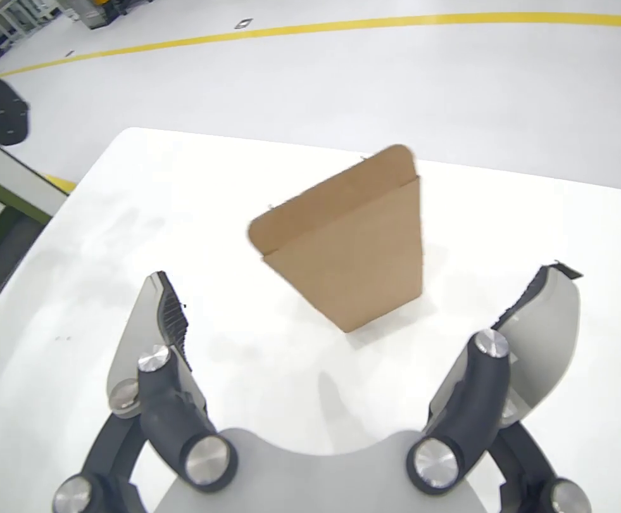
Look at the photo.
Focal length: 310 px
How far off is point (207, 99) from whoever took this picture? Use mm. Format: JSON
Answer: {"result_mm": 1632}
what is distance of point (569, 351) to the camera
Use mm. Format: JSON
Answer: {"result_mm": 70}
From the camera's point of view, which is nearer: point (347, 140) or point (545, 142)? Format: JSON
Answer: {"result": "point (545, 142)"}
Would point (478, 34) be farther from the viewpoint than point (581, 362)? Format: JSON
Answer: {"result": true}
